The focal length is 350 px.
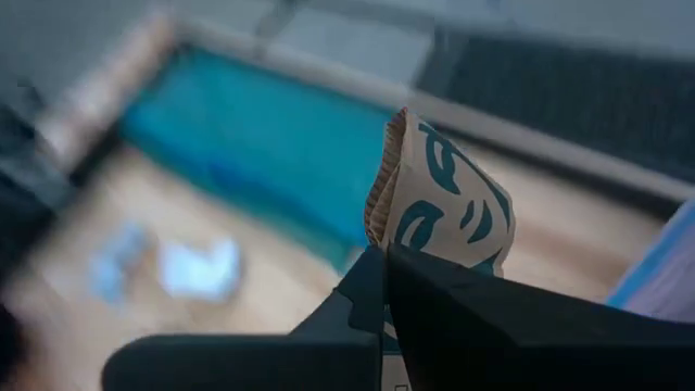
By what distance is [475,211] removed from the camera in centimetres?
14.2

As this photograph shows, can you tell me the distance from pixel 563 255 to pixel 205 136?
45.2cm

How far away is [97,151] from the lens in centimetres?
55.6

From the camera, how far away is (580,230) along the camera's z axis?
0.357 meters

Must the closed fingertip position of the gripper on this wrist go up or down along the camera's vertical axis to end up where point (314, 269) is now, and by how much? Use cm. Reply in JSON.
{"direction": "down", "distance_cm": 6.4}

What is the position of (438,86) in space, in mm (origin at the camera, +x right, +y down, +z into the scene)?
(180, -224, 704)

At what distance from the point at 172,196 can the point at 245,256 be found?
0.522ft

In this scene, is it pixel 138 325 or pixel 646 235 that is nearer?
pixel 646 235

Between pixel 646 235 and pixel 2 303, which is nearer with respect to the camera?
pixel 646 235

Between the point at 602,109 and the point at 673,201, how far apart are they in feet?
1.107

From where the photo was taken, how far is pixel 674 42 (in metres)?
0.721

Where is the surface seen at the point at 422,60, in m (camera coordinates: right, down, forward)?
(0.165, -0.304, 0.774)

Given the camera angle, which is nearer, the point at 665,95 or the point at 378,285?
the point at 378,285

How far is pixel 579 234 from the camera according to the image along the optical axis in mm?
355

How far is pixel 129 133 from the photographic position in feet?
1.671

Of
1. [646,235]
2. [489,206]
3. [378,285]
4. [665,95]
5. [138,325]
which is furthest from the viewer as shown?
[665,95]

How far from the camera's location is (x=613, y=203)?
1.176 ft

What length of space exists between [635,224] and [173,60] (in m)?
0.688

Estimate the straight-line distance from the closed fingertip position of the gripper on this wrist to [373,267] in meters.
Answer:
0.022

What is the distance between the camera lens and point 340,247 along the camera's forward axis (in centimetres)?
38.3

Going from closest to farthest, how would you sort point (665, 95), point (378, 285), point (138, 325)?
point (378, 285)
point (138, 325)
point (665, 95)

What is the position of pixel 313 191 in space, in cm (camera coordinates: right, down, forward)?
(-4.0, -0.7, 39.9)

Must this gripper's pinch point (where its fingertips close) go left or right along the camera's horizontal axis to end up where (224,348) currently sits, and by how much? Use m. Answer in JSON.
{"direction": "left", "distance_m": 0.023}

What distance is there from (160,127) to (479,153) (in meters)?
0.429

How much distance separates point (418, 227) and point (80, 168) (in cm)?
61.5

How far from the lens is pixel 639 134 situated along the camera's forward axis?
575mm

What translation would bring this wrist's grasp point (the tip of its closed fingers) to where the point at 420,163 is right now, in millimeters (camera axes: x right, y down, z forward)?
(15, -31, 17)
